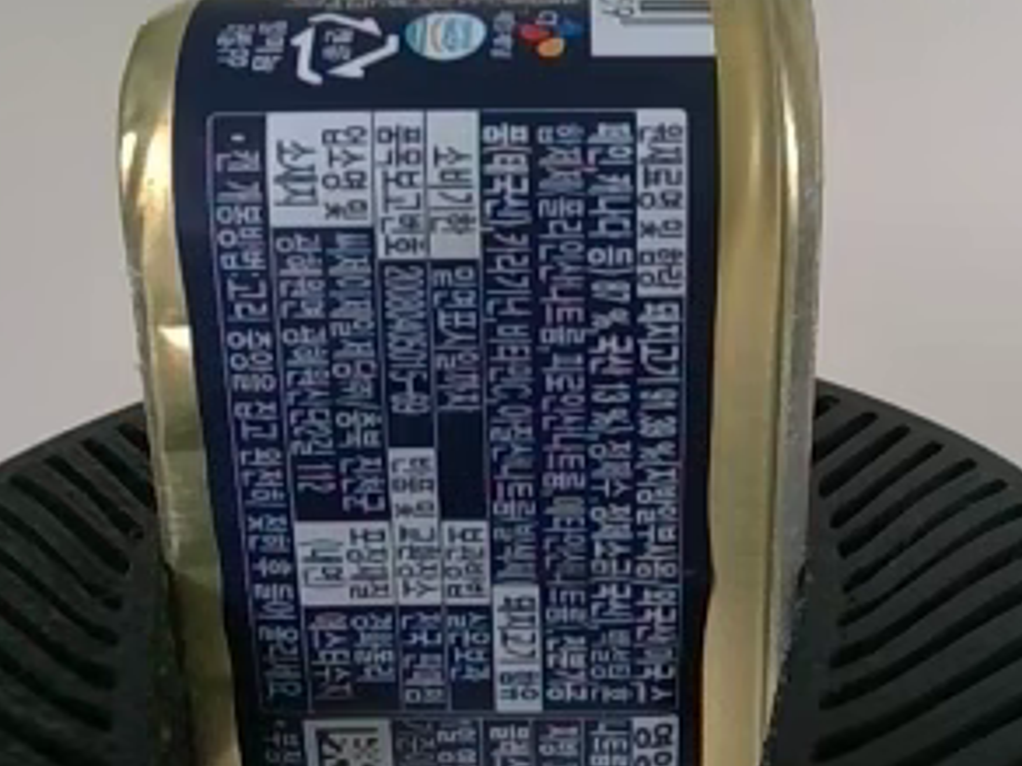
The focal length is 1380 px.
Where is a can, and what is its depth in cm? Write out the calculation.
Location: (474, 243)
Opposite edges: (155, 475), (806, 475)
Size in pixels = 806 - 155 = 651 px
True size ≈ 4.5 cm
Depth = focal length · true size / size in pixels = 1380 · 4.5 / 651 = 9.5 cm
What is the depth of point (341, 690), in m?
0.100
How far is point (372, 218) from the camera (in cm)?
8.8
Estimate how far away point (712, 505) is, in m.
0.095
